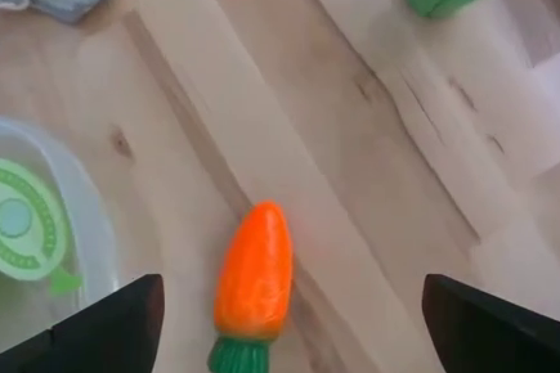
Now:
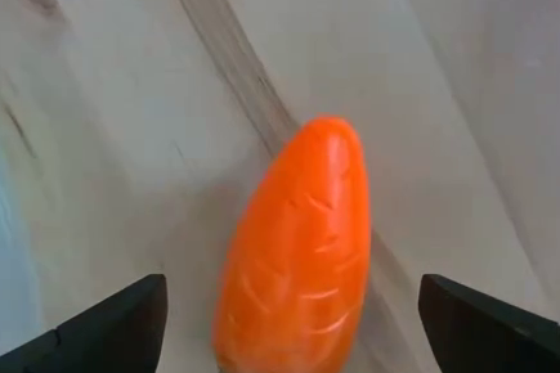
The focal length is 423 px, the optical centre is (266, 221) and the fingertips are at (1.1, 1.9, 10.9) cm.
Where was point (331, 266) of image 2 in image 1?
[270, 269]
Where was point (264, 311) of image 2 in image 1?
[238, 293]
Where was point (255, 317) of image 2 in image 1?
[234, 295]
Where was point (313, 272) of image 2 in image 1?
[265, 272]
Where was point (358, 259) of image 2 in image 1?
[284, 266]
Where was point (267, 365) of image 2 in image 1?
[239, 318]
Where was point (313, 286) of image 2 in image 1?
[261, 278]
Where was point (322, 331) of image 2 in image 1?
[266, 301]
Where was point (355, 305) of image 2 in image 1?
[284, 290]
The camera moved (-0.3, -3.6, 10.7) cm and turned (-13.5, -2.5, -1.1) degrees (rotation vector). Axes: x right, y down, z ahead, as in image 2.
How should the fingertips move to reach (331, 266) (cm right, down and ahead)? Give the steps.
Match in image 1: (270, 269)
Lens distortion: small
Without the rotation = (270, 269) rotated by (13.5, 2.5, 1.1) degrees = (289, 169)
Disparity in y = 169 - 266 = -97 px
Pixels from centre = 169 - 221 = -52 px
Depth = (focal length * move down - pixels from centre * move ahead) / disparity = (423 * (-3.6) - (-52) * 10.7) / (-97) = (-1522.8 - (-556.4)) / (-97) = -966.4 / (-97) = 10.0 cm
Right of the camera = (x - centre x) * depth / focal length = (331 - 266) * 10.0 / 423 = 1.5 cm
Down from the camera = (y - centre y) * depth / focal length = (266 - 221) * 10.0 / 423 = 1.1 cm
Offset = (right, down, depth) - fingertips = (1.5, 1.1, 10.0) - (1.1, 1.9, 10.9) = (0.4, -0.8, -0.9) cm
If I closed now, would that point be between the fingertips? maybe
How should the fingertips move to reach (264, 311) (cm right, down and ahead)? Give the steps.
Match in image 1: (238, 293)
Lens distortion: small
Without the rotation = (238, 293) rotated by (13.5, 2.5, 1.1) degrees = (256, 192)
Disparity in y = 192 - 311 = -119 px
Pixels from centre = 192 - 221 = -29 px
Depth = (focal length * move down - pixels from centre * move ahead) / disparity = (423 * (-3.6) - (-29) * 10.7) / (-119) = (-1522.8 - (-310.3)) / (-119) = -1212.5 / (-119) = 10.2 cm
Right of the camera = (x - centre x) * depth / focal length = (264 - 266) * 10.2 / 423 = 0.0 cm
Down from the camera = (y - centre y) * depth / focal length = (311 - 221) * 10.2 / 423 = 2.2 cm
Offset = (right, down, depth) - fingertips = (0.0, 2.2, 10.2) - (1.1, 1.9, 10.9) = (-1.1, 0.3, -0.7) cm
If I closed now, would that point be between the fingertips? yes
